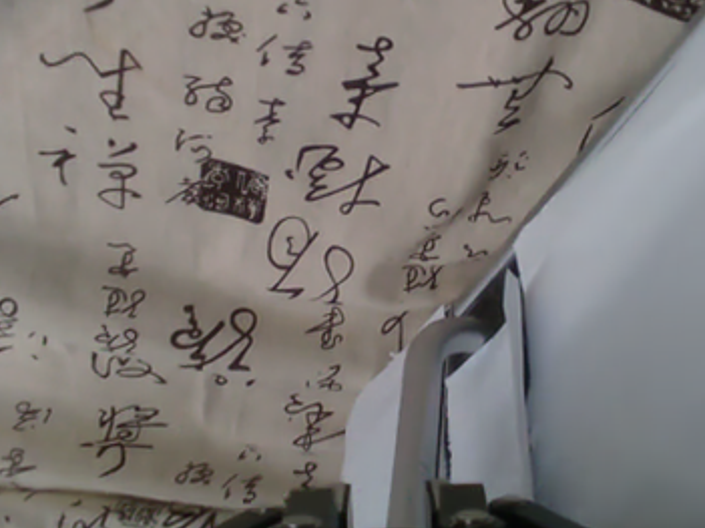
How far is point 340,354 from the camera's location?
0.425 m

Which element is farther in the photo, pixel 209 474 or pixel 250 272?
pixel 209 474

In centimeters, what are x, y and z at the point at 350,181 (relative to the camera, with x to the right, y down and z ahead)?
(-0.1, -3.4, 37.3)

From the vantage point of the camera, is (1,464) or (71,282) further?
(1,464)

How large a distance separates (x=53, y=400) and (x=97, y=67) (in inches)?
8.58

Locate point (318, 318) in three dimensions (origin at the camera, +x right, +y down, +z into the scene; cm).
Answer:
(-1.5, 2.5, 41.5)

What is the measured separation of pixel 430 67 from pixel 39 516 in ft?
1.162

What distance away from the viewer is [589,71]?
321 mm

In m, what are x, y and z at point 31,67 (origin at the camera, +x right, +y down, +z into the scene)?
(-0.124, -0.076, 0.359)

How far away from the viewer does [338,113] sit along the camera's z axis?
35.3 cm

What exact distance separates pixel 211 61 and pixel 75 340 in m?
0.160

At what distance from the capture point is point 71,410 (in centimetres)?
50.3

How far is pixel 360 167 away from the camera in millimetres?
368

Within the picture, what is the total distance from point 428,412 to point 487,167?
0.359ft

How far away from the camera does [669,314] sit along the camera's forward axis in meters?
0.227

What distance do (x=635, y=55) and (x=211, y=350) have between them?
233 millimetres

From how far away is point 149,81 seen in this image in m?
0.356

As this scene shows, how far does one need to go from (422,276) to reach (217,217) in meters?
0.093

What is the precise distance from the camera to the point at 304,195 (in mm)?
382

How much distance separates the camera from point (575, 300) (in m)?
0.274

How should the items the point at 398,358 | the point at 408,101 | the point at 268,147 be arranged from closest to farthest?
the point at 408,101
the point at 268,147
the point at 398,358

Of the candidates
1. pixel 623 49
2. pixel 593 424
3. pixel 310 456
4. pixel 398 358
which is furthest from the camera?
pixel 310 456

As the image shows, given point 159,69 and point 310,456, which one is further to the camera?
point 310,456
